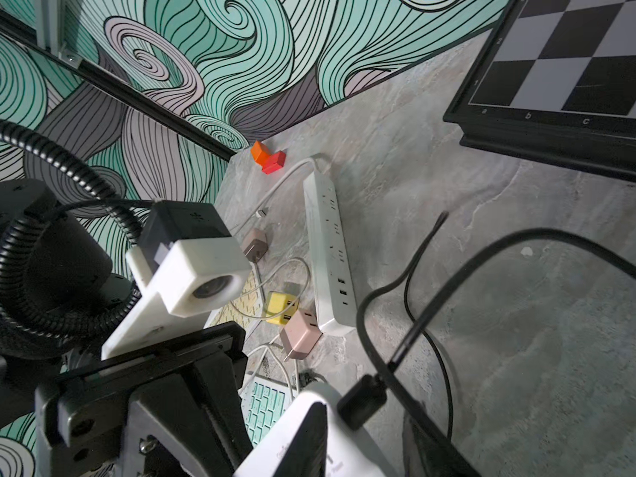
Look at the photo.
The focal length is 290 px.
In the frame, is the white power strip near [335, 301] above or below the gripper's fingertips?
above
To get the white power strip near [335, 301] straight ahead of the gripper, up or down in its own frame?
down
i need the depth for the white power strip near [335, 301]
around 12.2 in
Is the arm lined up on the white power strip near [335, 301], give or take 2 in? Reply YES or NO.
NO
